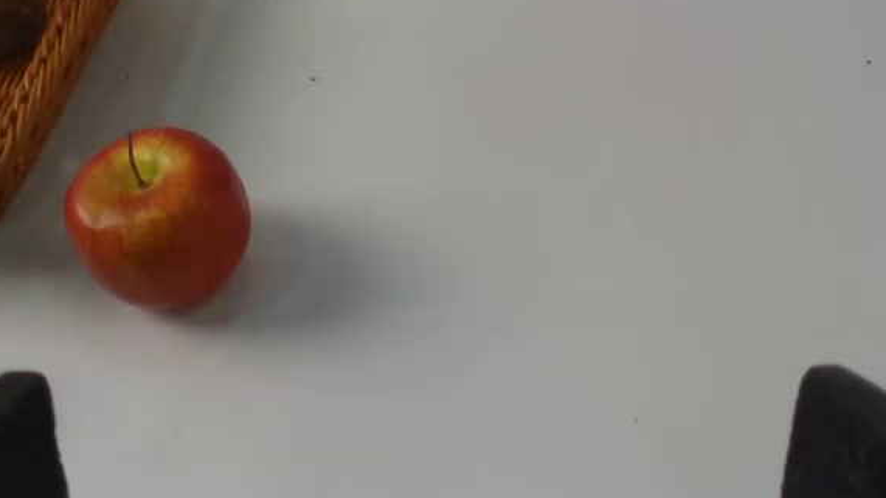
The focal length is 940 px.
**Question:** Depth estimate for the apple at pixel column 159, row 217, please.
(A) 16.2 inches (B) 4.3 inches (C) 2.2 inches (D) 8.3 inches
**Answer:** A

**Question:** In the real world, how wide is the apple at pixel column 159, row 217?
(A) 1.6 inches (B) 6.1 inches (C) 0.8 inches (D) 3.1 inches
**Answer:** D

